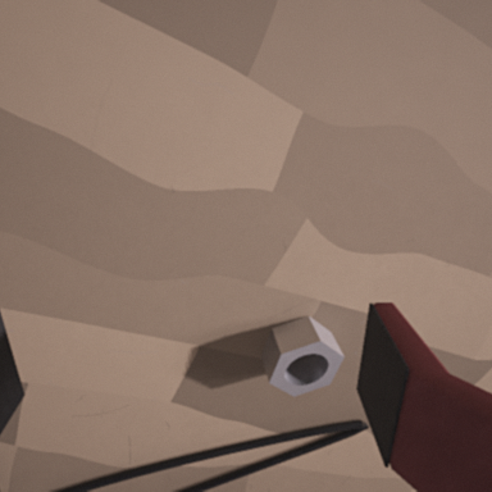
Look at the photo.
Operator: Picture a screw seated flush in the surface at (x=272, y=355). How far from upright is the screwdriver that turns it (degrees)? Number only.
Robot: 89
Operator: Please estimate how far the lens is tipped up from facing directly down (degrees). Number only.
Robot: 34
